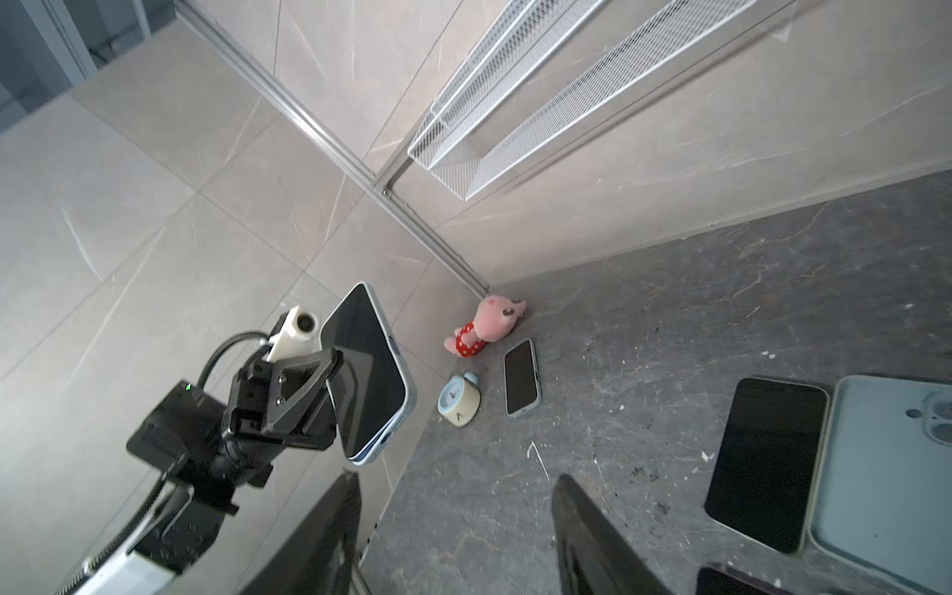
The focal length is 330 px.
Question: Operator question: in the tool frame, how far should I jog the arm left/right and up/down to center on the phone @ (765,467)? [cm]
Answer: It's 29.6 cm to the right and 18.7 cm down.

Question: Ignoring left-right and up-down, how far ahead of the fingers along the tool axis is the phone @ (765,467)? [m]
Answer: Roughly 0.149 m ahead of the tips.

